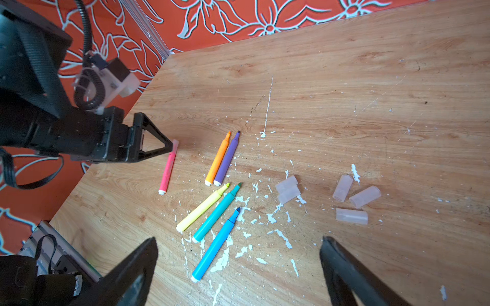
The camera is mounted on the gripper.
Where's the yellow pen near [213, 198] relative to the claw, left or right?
It's left for the yellow pen near [213, 198].

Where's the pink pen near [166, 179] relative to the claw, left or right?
It's left for the pink pen near [166, 179].

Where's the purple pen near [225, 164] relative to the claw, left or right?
It's left for the purple pen near [225, 164].

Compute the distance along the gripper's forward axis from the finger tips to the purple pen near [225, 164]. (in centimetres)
I'd say 24.2 cm.

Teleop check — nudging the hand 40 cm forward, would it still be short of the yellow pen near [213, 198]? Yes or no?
No.

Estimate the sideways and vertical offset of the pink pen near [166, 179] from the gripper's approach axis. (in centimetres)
To center the pink pen near [166, 179] on the tool axis, the gripper moves 17.5 cm to the left and 14.8 cm down.

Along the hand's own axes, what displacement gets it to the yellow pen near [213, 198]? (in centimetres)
The fingertips will meet the yellow pen near [213, 198] after a gripper-frame move of 5.2 cm to the left, 13.4 cm down and 18.9 cm forward.

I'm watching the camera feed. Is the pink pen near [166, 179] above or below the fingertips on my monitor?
In the picture, the pink pen near [166, 179] is above the fingertips.

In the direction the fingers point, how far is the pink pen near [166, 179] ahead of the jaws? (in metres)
About 0.264 m, forward only.

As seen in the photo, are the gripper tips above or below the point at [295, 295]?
The gripper tips appear above the point at [295, 295] in the photo.

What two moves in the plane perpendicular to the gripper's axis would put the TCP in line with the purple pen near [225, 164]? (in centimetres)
The gripper should go 3.3 cm to the left and 9.6 cm down.

